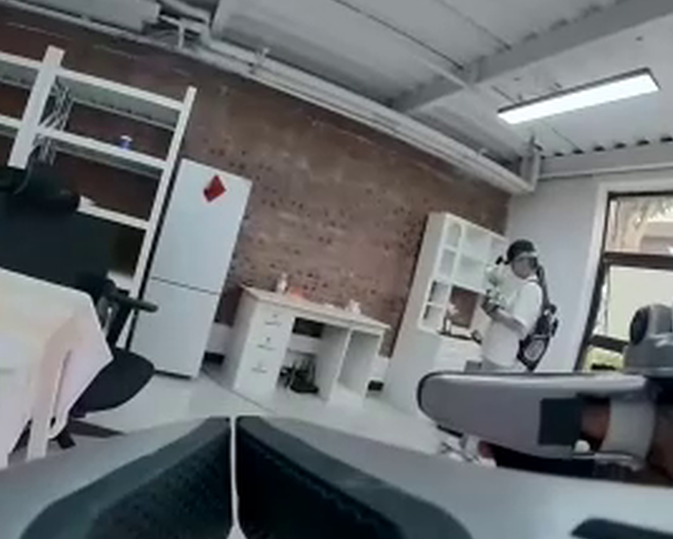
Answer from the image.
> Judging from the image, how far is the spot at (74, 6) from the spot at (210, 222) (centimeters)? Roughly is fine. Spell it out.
two hundred eleven centimetres
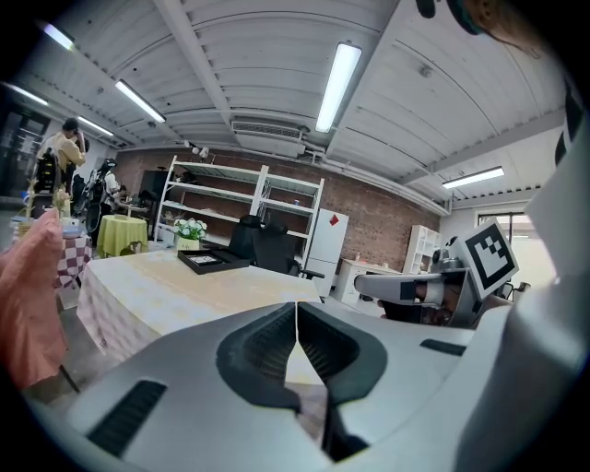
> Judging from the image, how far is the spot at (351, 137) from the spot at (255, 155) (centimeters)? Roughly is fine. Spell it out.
one hundred ninety-eight centimetres
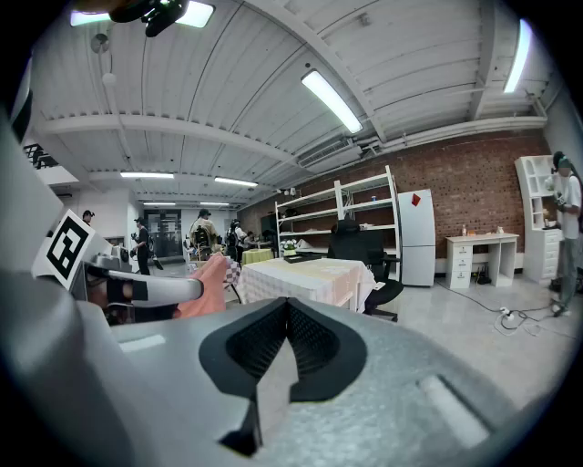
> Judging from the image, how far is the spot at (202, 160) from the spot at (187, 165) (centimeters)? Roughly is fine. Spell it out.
forty-nine centimetres
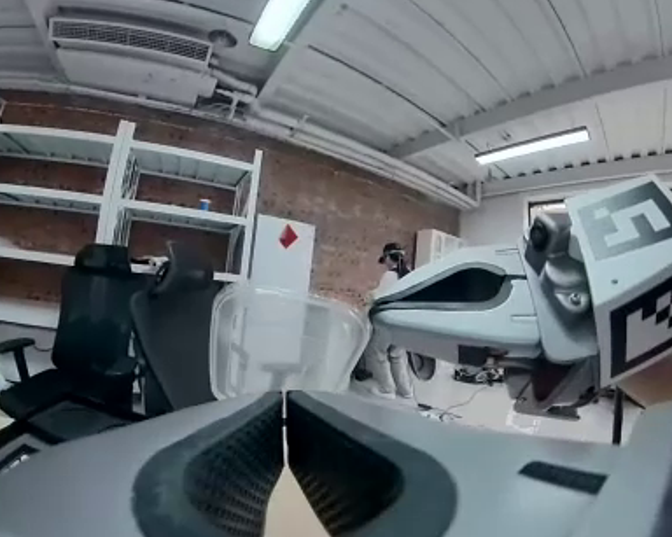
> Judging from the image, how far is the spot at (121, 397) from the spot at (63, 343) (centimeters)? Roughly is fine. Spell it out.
forty-four centimetres
